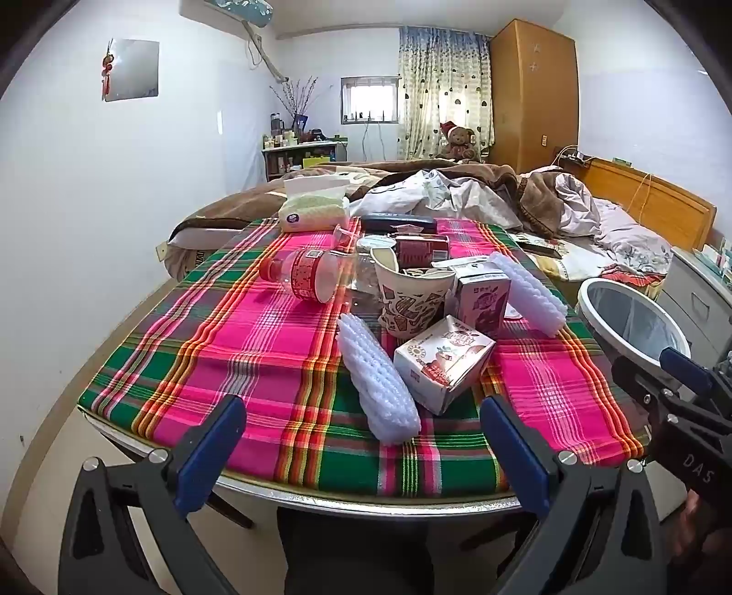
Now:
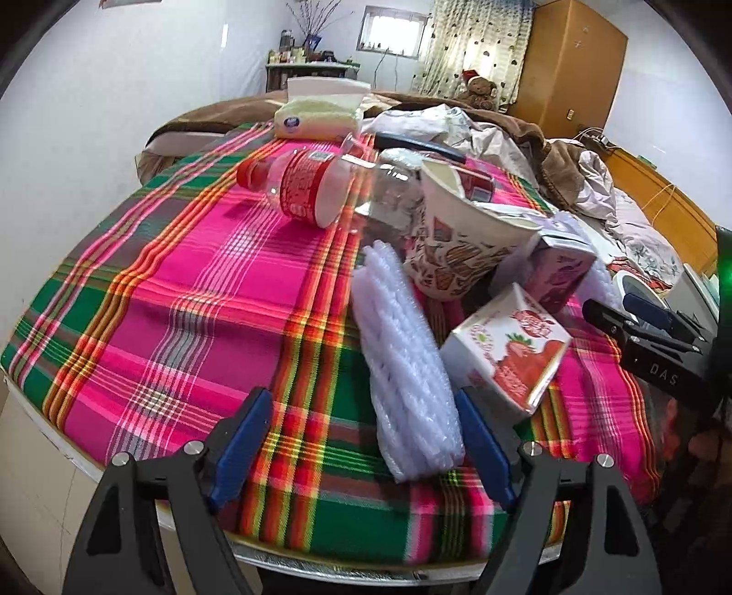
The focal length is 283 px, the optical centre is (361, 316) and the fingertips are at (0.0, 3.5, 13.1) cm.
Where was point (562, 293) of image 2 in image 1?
[493, 314]
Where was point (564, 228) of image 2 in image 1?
[484, 266]
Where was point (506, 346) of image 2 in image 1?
[436, 354]
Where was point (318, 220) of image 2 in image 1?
[319, 299]
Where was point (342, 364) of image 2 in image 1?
[338, 381]
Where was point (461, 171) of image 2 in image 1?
[420, 241]
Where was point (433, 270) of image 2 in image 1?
[393, 318]
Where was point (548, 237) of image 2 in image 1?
[463, 278]
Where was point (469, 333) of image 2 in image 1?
[407, 349]
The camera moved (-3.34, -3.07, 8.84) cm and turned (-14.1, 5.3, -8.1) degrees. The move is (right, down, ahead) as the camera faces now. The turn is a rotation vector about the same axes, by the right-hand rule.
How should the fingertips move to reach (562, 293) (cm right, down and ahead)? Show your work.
Match in image 1: (493, 314)
Lens distortion: too large to triangulate
Depth ≈ 15.4 cm
Right of the camera ≈ 13.4 cm
Down from the camera ≈ -1.5 cm
Offset = (right, down, depth) - fingertips = (13.4, -1.5, 15.4) - (0.0, 3.5, 13.1) = (13.4, -5.0, 2.3) cm
If I closed now, would that point be between the fingertips? no
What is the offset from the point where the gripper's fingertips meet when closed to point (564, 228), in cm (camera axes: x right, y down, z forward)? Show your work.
Match in image 1: (484, 266)
Lens distortion: too large to triangulate
Depth ≈ 14.1 cm
Right of the camera ≈ 13.1 cm
Down from the camera ≈ -5.7 cm
Offset = (right, down, depth) - fingertips = (13.1, -5.7, 14.1) - (0.0, 3.5, 13.1) = (13.1, -9.2, 1.0) cm
If I closed now, would that point be between the fingertips? no
